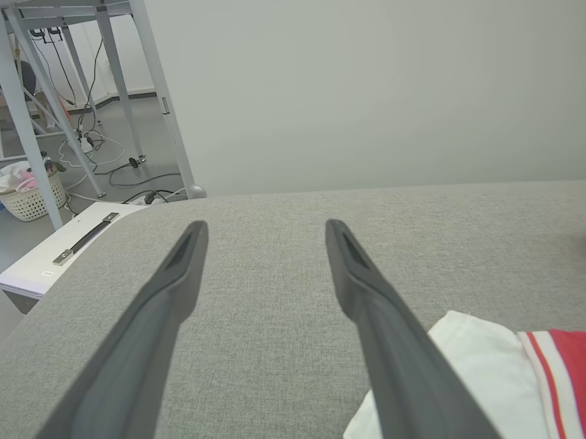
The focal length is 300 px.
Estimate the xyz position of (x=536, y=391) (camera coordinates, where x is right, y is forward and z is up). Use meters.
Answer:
(0.148, 0.197, -0.106)

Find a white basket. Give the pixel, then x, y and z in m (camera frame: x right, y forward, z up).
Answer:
(28, 195), at (-1.018, 1.010, 0.092)

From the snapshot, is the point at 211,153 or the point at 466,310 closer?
the point at 466,310

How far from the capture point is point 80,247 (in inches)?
25.79

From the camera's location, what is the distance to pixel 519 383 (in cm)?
20.1

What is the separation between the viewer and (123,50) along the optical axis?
2.38 meters

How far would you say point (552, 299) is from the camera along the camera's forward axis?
0.25 metres

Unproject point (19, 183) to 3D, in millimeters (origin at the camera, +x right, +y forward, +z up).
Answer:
(-1050, 998, 139)

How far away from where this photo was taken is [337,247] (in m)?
0.10

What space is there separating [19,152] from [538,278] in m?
2.50

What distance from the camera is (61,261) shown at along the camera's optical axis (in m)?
0.61

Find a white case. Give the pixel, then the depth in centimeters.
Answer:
(65, 250), 63.5 centimeters

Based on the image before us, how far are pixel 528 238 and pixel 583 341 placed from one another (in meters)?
0.12

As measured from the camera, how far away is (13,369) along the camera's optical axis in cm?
22.5

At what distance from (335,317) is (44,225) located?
4.207ft

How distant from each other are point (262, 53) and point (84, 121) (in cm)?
238.1

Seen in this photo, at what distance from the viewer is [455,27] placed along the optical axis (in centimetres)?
47.9

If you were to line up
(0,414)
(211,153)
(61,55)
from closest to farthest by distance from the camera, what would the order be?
(0,414), (211,153), (61,55)

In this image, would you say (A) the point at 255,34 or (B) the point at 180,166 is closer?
(A) the point at 255,34
